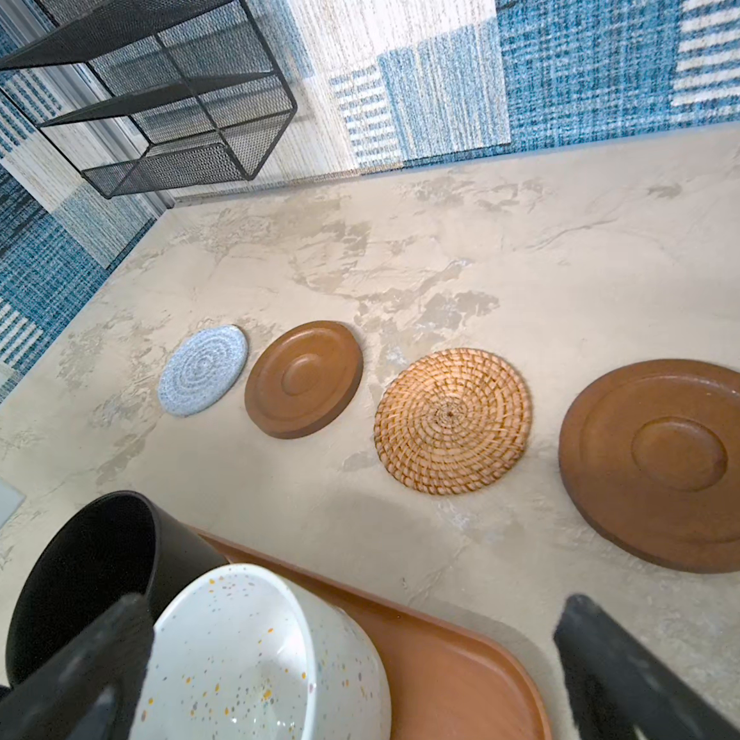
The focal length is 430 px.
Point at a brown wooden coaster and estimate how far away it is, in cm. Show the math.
Position in the image: (688, 454)
Edges: (658, 564), (723, 368)
Apparent size = sqrt((723 - 658)^2 + (564 - 368)^2) = 206 px
True size: about 10.8 cm
Distance = focal length * true size / apparent size = 430 * 10.8 / 206 = 22.5 cm
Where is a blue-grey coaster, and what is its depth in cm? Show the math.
Position in the image: (205, 363)
Edges: (164, 408), (241, 331)
Apparent size = sqrt((241 - 164)^2 + (408 - 331)^2) = 109 px
True size: about 10.4 cm
Distance = focal length * true size / apparent size = 430 * 10.4 / 109 = 41.0 cm
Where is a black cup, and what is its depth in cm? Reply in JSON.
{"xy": [120, 550], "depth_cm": 25.9}
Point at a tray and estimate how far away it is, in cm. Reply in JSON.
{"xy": [470, 715], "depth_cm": 20.2}
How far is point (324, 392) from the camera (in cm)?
34.9
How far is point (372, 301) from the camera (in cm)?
39.9
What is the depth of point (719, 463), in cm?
21.5
